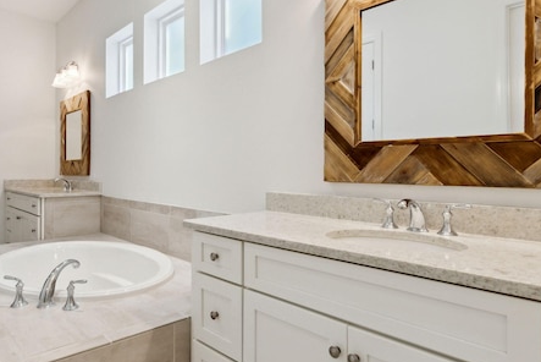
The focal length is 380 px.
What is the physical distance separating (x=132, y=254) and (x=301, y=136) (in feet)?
4.71

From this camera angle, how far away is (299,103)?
1.71 metres

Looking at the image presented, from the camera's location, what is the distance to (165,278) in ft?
6.31

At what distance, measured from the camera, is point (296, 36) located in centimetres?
172

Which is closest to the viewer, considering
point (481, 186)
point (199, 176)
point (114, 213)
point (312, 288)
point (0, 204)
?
point (312, 288)

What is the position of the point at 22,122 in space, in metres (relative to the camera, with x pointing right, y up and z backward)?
(-2.63, 0.62, -3.74)

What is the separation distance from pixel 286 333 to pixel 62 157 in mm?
3611

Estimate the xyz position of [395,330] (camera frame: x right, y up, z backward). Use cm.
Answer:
(27, -34, -88)

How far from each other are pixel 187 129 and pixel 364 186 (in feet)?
4.09

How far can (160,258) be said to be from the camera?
7.31ft

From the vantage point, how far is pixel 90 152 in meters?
3.37

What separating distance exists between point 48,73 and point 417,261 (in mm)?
4355

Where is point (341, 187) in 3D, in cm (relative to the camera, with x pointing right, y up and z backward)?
(28, -3, -157)

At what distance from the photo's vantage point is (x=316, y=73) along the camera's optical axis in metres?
1.64

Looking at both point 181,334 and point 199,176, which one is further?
point 199,176

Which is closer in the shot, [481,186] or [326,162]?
[481,186]

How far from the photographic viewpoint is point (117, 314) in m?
1.51

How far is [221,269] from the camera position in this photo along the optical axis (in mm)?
1287

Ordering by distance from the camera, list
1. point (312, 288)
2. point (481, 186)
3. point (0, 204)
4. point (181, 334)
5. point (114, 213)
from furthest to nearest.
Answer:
point (0, 204)
point (114, 213)
point (181, 334)
point (481, 186)
point (312, 288)

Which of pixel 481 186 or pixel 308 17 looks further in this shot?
pixel 308 17

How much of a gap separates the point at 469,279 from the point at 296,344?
1.67 feet

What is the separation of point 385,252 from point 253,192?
1055 mm

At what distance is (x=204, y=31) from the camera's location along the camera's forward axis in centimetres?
221
